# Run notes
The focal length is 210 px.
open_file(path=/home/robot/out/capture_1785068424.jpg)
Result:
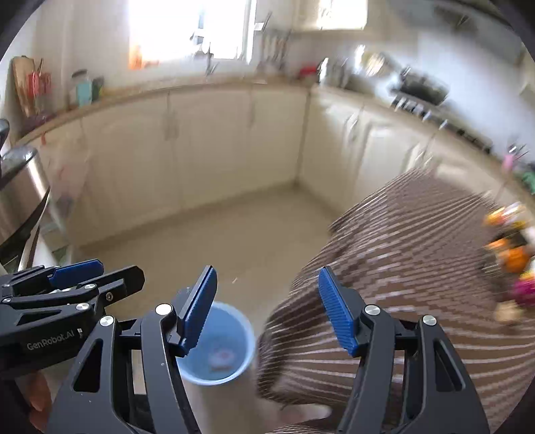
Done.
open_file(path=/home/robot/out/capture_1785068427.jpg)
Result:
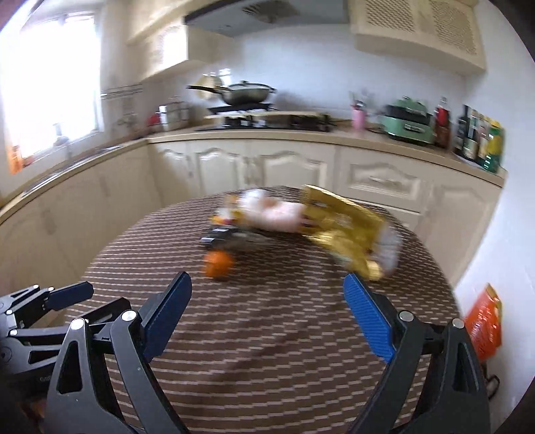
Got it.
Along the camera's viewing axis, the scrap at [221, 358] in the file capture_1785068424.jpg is 0.605 meters out.
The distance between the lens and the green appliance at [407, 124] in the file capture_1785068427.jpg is 0.662 meters.
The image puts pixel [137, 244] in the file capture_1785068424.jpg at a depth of 1.008 meters.
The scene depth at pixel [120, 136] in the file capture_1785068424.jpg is 0.707 meters.
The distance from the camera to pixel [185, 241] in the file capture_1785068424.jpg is 1.067 meters.
